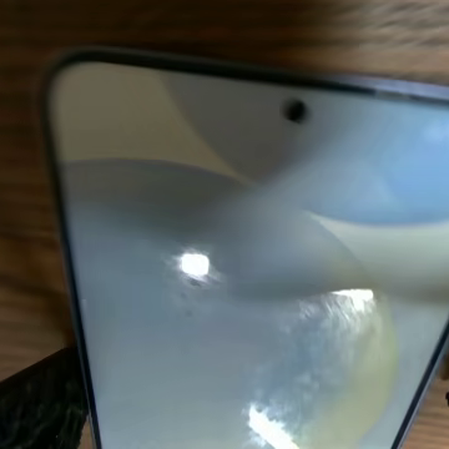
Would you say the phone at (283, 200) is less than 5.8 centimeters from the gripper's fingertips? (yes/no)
Yes.

